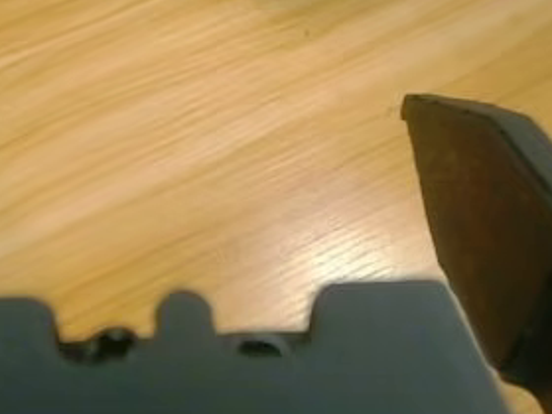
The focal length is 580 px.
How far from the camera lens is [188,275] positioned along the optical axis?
27.9cm

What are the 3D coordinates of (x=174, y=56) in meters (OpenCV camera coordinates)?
(-0.053, -0.079, 0.299)

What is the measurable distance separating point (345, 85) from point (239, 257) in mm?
112

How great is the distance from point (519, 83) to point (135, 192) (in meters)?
0.226

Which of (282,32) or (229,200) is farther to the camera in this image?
(282,32)

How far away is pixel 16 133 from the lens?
26.7 cm

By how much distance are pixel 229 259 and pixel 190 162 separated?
0.052 m

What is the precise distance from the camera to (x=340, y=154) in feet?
1.036

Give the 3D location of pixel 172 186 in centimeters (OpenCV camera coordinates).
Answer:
(-5.1, -1.0, 28.5)

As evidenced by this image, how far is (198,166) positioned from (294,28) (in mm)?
97

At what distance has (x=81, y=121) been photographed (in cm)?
27.8

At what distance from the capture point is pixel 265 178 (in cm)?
30.1

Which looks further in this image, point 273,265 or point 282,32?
point 282,32

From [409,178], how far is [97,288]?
17.1cm

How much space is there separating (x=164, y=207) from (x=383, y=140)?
0.123 metres

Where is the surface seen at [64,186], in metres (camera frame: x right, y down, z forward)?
(-0.101, -0.010, 0.269)

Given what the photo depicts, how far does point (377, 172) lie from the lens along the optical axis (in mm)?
320

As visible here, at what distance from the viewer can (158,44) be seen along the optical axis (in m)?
0.298

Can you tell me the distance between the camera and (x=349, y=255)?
30.6cm

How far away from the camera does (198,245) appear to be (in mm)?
284
